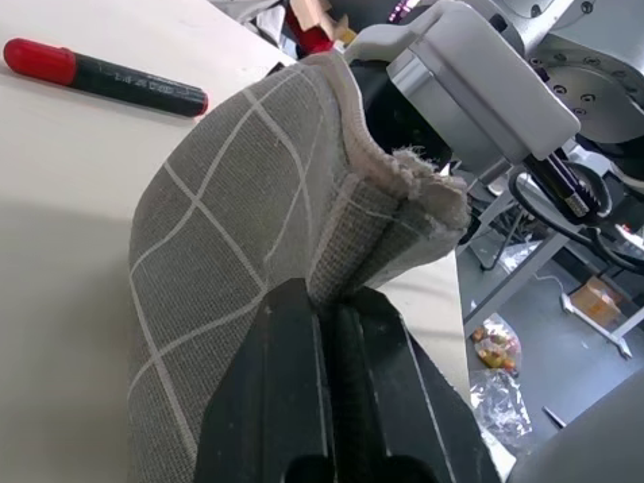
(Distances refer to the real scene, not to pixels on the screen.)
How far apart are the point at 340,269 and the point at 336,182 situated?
0.012 metres

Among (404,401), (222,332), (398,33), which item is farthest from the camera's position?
(398,33)

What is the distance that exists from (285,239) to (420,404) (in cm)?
6.3

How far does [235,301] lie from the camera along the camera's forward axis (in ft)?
0.416

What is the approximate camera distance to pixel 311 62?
136 mm

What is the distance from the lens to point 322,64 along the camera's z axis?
0.419 feet

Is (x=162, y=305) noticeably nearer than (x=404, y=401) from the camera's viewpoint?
No

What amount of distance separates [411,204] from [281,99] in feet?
0.260

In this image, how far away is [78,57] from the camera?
0.942ft

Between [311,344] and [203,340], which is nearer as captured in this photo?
[311,344]

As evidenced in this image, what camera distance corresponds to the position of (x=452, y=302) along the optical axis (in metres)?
0.372

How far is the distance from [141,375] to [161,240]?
4.2 cm

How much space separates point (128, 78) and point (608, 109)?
0.819 ft

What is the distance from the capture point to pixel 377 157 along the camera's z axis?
0.237 ft

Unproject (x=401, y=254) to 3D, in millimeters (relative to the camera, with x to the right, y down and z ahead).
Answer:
(11, 2, 77)

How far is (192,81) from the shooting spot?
15.60 inches

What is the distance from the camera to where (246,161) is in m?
0.143

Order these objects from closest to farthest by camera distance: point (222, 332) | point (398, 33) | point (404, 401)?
point (404, 401) → point (222, 332) → point (398, 33)

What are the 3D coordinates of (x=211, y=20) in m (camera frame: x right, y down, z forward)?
(-0.116, -0.231, 0.556)

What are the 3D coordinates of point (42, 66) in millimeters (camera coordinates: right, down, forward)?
(-147, -92, 271)

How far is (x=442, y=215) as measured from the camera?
0.074 meters

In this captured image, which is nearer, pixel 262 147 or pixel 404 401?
pixel 404 401

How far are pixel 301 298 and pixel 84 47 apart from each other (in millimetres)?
325
